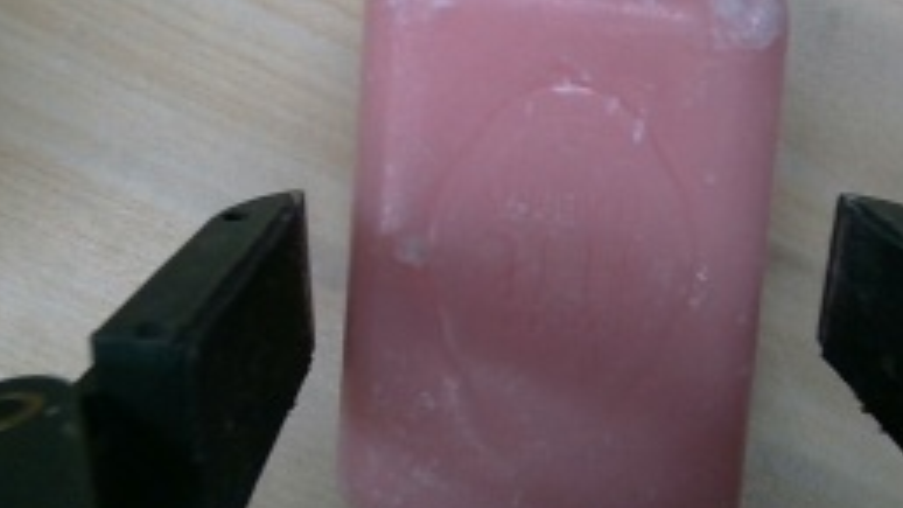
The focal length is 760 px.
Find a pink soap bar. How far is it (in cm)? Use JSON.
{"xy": [572, 61], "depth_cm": 9.3}
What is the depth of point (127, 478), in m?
0.066
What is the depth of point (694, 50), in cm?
9.2
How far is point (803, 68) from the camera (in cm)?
11.9
